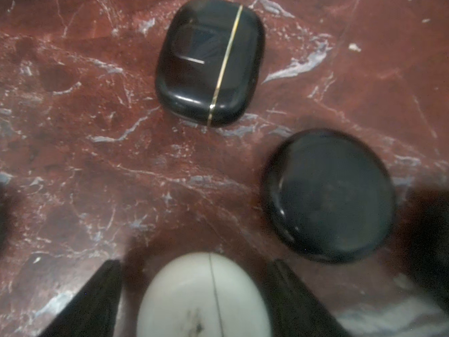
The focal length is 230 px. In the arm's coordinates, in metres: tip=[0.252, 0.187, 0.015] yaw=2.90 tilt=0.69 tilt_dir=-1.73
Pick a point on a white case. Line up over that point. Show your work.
White case: pixel (204, 303)
Where the gripper would land: (192, 271)
Error right in the image ≈ 0.005 m
Error up in the image ≈ -0.005 m
Image right, in the arm's axes = (cos(yaw), sin(yaw)) = (cos(2.90), sin(2.90)) = (-0.971, 0.239)
Image up, in the arm's axes = (-sin(yaw), cos(yaw)) = (-0.239, -0.971)
Move = error right × image right + error up × image up = 0.005 × (-0.971, 0.239) + (-0.005) × (-0.239, -0.971) = (-0.004, 0.006) m
New position = tip + move = (0.252, 0.187) + (-0.004, 0.006) = (0.248, 0.193) m
Distance to move = √((-0.004)² + 0.006²) = 0.007 m
Already lined up (within 0.02 m)? 0.007 < 0.02, so yes
